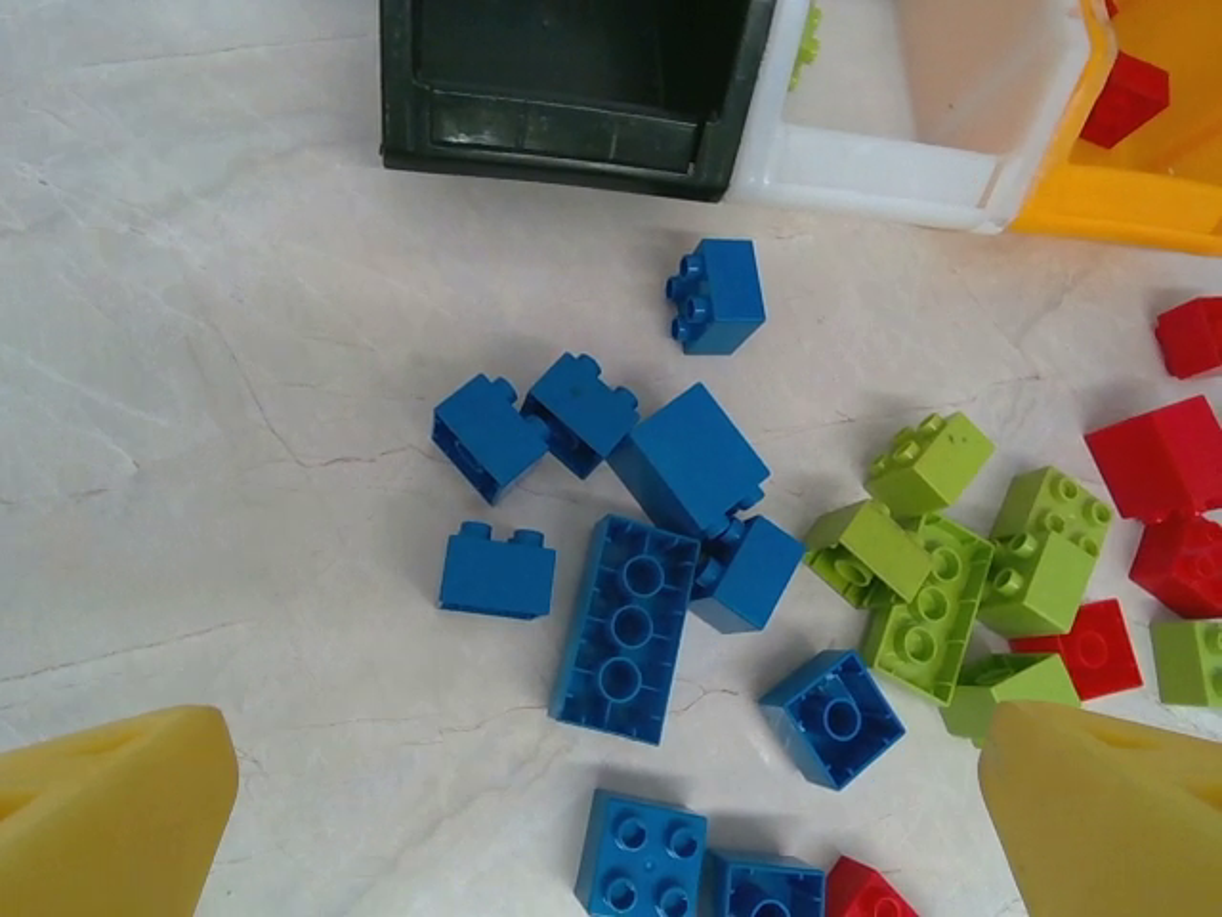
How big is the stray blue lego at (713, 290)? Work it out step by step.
True span ≈ 4.3 cm
Edge pixels: (706, 239), (723, 354)
Span in pixels = √((723 − 706)² + (354 − 239)²) = 116 px
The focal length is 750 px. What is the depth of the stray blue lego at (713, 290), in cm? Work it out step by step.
Distance = focal length × true span / span in pixels = 750 × 4.3 / 116 = 27.8 cm
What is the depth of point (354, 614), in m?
0.232
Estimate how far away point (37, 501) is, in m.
0.219
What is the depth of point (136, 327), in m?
0.238
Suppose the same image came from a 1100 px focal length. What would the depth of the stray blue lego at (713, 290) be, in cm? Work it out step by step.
Distance = focal length × true span / span in pixels = 1100 × 4.3 / 116 = 40.8 cm
